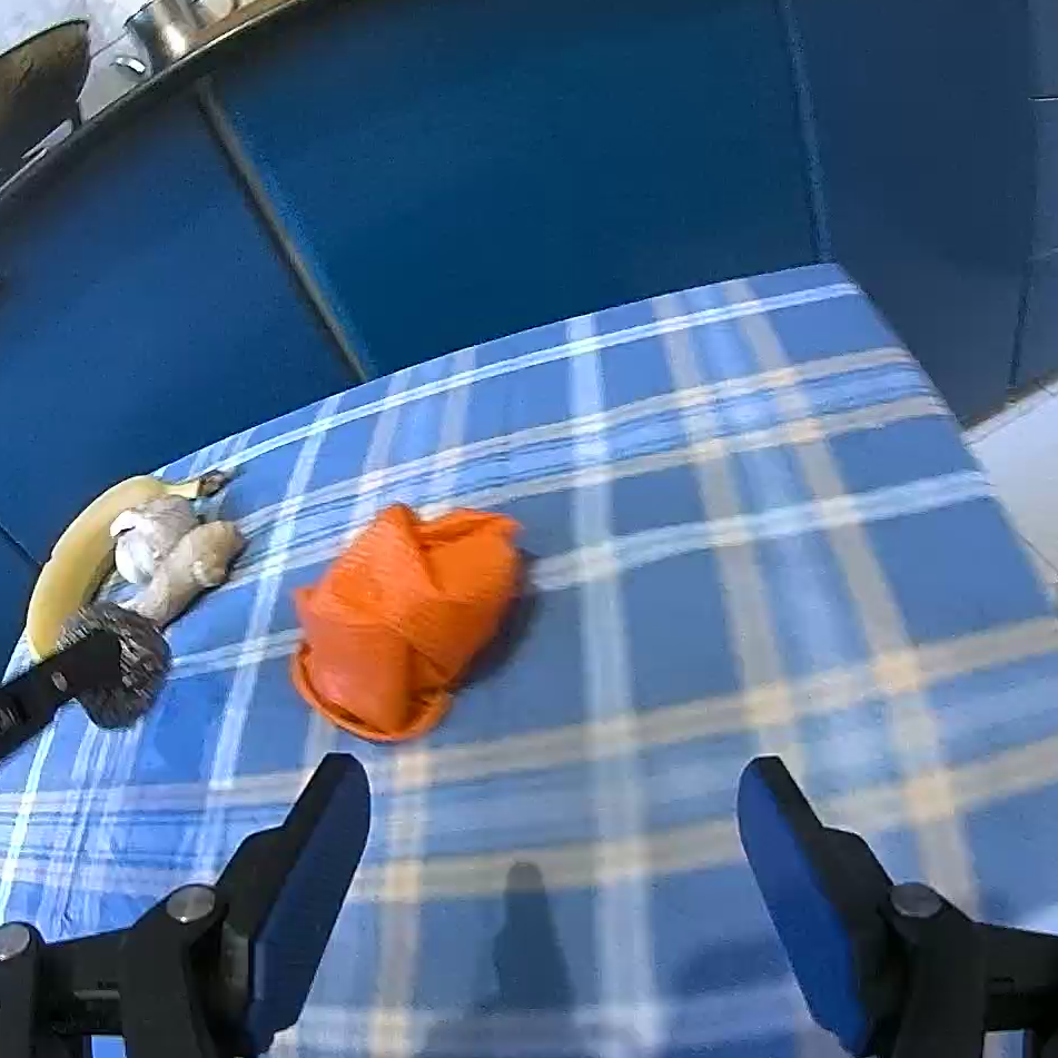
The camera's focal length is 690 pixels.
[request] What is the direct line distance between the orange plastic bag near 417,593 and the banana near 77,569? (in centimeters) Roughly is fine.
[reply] 29 centimetres
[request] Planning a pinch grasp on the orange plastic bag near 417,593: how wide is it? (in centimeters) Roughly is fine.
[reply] 6 centimetres
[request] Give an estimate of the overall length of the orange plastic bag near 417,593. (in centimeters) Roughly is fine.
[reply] 8 centimetres
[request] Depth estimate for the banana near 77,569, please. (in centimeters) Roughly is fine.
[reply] 34 centimetres
